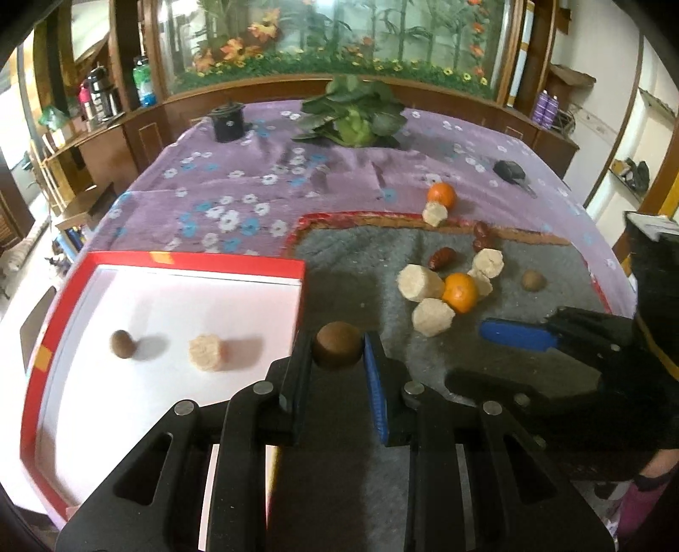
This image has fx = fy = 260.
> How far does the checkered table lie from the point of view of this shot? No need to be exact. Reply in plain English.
The camera can't see the checkered table from here.
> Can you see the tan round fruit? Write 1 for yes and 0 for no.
1
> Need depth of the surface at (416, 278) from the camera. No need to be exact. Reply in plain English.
The surface at (416, 278) is at a depth of 18 centimeters.
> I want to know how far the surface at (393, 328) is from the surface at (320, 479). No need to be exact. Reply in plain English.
The estimated distance from the surface at (320, 479) to the surface at (393, 328) is 11 centimeters.
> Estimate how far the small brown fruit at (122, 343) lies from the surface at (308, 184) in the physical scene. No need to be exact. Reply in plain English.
The direct distance between the surface at (308, 184) and the small brown fruit at (122, 343) works out to 26 centimeters.
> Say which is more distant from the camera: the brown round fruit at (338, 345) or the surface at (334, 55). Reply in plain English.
Of the brown round fruit at (338, 345) and the surface at (334, 55), the one with the larger depth is the surface at (334, 55).
